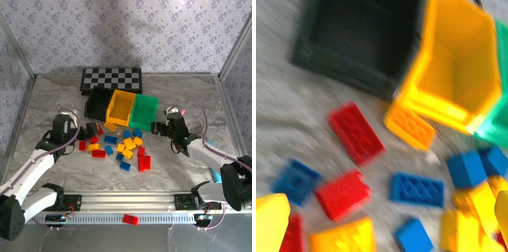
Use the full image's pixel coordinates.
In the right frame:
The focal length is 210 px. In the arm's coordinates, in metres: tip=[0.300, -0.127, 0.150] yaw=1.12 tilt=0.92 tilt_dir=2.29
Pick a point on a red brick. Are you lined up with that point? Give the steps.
Red brick: at (342, 194)
Where the gripper would land if lowered vertically: (336, 205)
Offset right in the picture ≈ 0.005 m
Offset up in the picture ≈ 0.009 m
Picture right, in the arm's axes = (cos(yaw), sin(yaw)) = (cos(1.12), sin(1.12)) = (0.436, 0.900)
Picture up, in the arm's axes = (-sin(yaw), cos(yaw)) = (-0.900, 0.436)
Move = offset right × picture right + offset up × picture up = 0.005 × (0.436, 0.900) + 0.009 × (-0.900, 0.436) = (-0.006, 0.008) m
Target = tip + move = (0.300, -0.127) + (-0.006, 0.008) = (0.294, -0.119) m
Length of the move = √((-0.006)² + 0.008²) = 0.010 m
Lined up (within 0.02 m)? 0.010 < 0.02, so yes
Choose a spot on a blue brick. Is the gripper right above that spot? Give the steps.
Blue brick: at (417, 188)
Where the gripper would land if lowered vertically: (336, 205)
Offset right in the picture ≈ 0.093 m
Offset up in the picture ≈ 0.017 m
Picture right, in the arm's axes = (cos(yaw), sin(yaw)) = (cos(1.12), sin(1.12)) = (0.436, 0.900)
Picture up, in the arm's axes = (-sin(yaw), cos(yaw)) = (-0.900, 0.436)
Move = offset right × picture right + offset up × picture up = 0.093 × (0.436, 0.900) + 0.017 × (-0.900, 0.436) = (0.025, 0.091) m
Target = tip + move = (0.300, -0.127) + (0.025, 0.091) = (0.325, -0.036) m
Length of the move = √(0.025² + 0.091²) = 0.094 m
Lined up (within 0.02 m)? 0.094 ≥ 0.02, so no
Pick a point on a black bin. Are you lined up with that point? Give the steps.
Black bin: at (359, 36)
Where the gripper would land if lowered vertically: (336, 205)
Offset right in the picture ≈ 0.017 m
Offset up in the picture ≈ 0.217 m
Picture right, in the arm's axes = (cos(yaw), sin(yaw)) = (cos(1.12), sin(1.12)) = (0.436, 0.900)
Picture up, in the arm's axes = (-sin(yaw), cos(yaw)) = (-0.900, 0.436)
Move = offset right × picture right + offset up × picture up = 0.017 × (0.436, 0.900) + 0.217 × (-0.900, 0.436) = (-0.188, 0.110) m
Target = tip + move = (0.300, -0.127) + (-0.188, 0.110) = (0.112, -0.017) m
Length of the move = √((-0.188)² + 0.110²) = 0.218 m
Lined up (within 0.02 m)? 0.218 ≥ 0.02, so no
